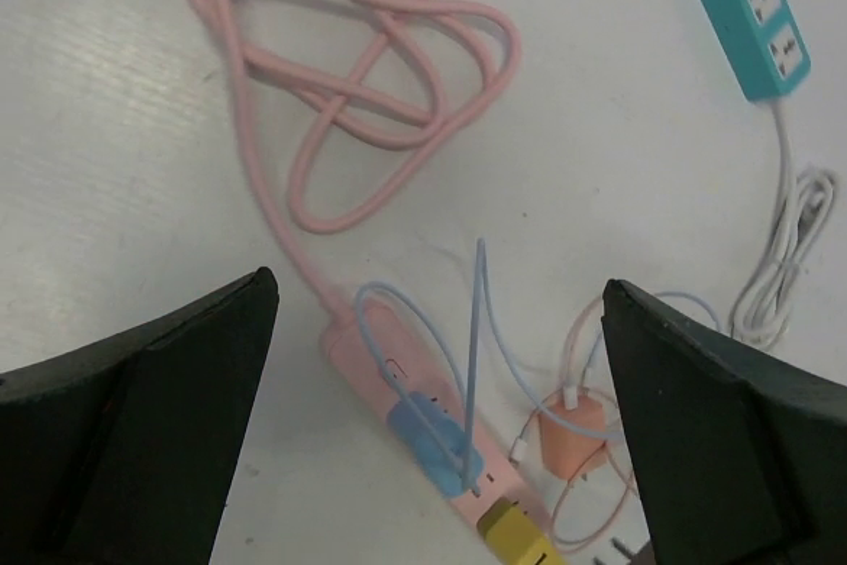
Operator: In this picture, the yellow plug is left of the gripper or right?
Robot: right
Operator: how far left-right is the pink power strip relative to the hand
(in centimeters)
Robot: 2.4 to the left
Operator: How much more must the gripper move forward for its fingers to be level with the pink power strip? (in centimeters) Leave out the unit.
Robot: 6.1
